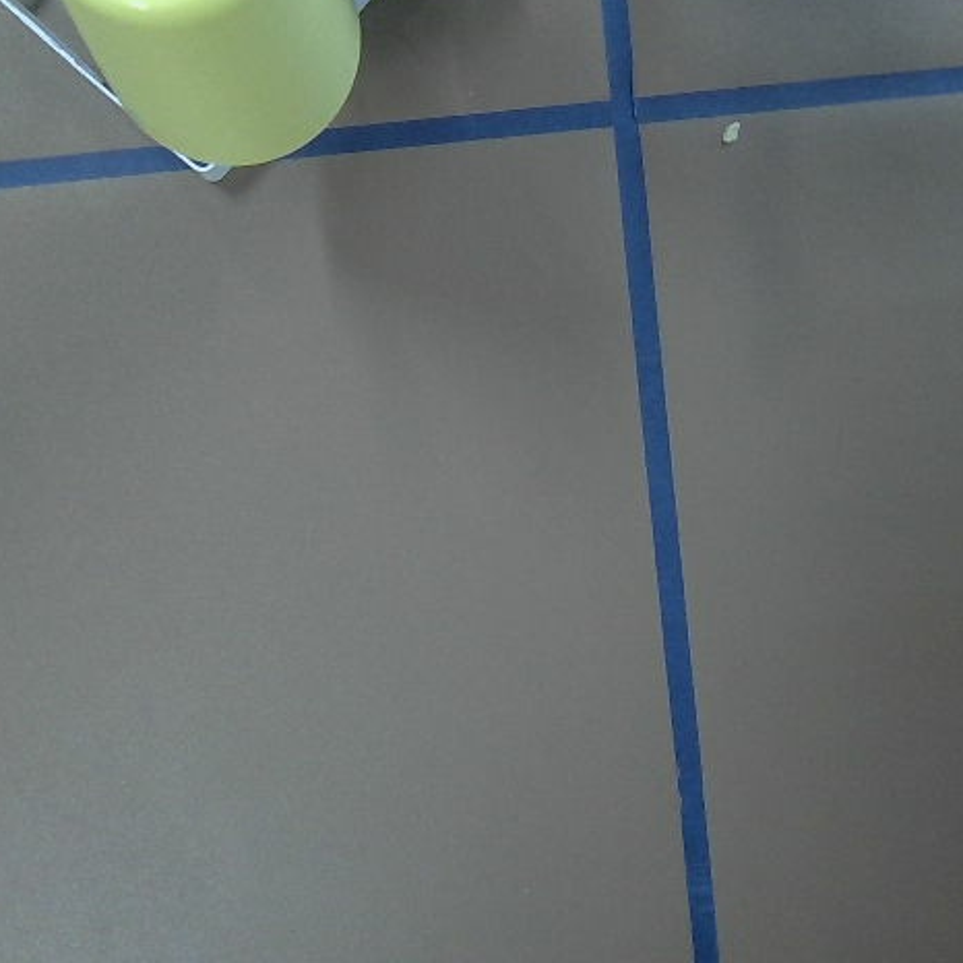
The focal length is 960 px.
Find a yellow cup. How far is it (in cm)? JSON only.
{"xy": [230, 65], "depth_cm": 22.9}
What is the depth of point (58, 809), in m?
0.372
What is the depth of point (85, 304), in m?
0.364
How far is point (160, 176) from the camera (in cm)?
36.2
